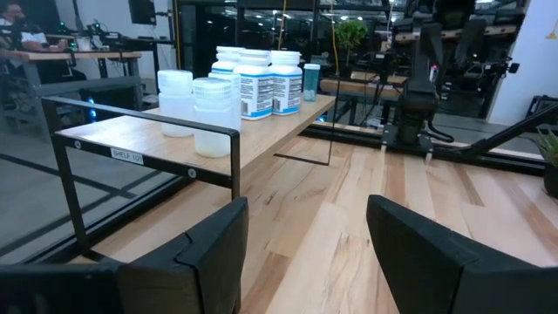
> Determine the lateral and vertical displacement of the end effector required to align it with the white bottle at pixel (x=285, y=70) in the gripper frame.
Left by 0.006 m, up by 0.040 m.
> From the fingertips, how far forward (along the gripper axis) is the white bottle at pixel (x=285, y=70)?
0.291 m.
